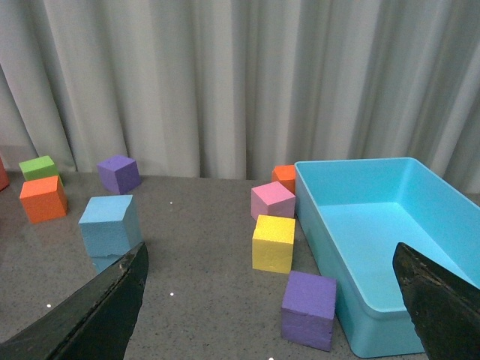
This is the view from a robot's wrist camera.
Prompt: How far forward until the jaws are level with the blue block at <109, 224> in inches? Number only.
Response: 9.0

Prompt: How far does the blue block at <109, 224> sit to either side of the jaws in inches? Number only. Use signs: + is right.
Response: -7.0

